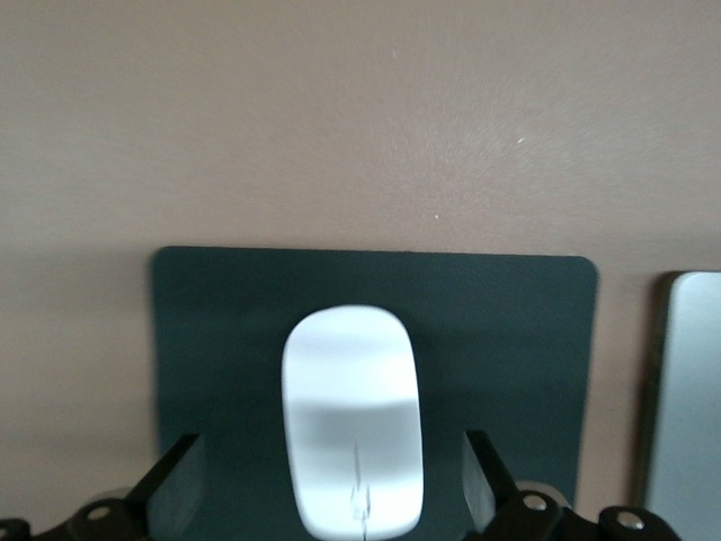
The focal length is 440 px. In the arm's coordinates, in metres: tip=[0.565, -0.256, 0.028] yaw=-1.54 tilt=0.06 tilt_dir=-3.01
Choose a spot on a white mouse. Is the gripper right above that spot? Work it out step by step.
White mouse: at (352, 414)
Where the gripper would land: (339, 410)
Gap right in the picture ≈ 0.006 m
Gap up in the picture ≈ -0.002 m
Picture right, in the arm's axes = (cos(yaw), sin(yaw)) = (cos(-1.54), sin(-1.54)) = (0.031, -1.000)
Picture up, in the arm's axes = (-sin(yaw), cos(yaw)) = (1.000, 0.031)
Move = gap right · picture right + gap up · picture up = 0.006 · (0.031, -1.000) + (-0.002) · (1.000, 0.031) = (-0.002, -0.006) m
Goal = tip + move = (0.565, -0.256) + (-0.002, -0.006) = (0.563, -0.262) m
Length of the move = √((-0.002)² + (-0.006)²) = 0.006 m
Lined up (within 0.02 m)? 0.006 < 0.02, so yes
